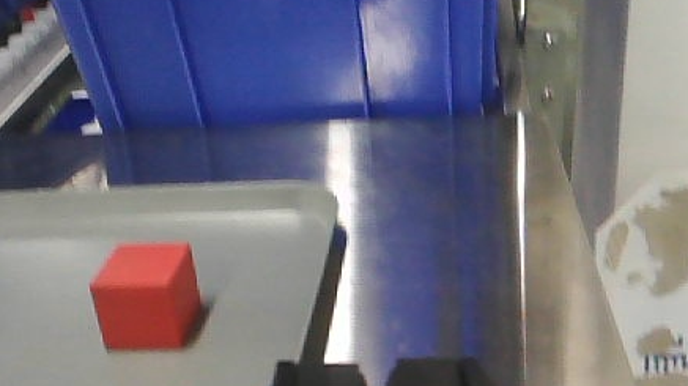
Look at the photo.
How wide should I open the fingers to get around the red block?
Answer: 1.9 inches
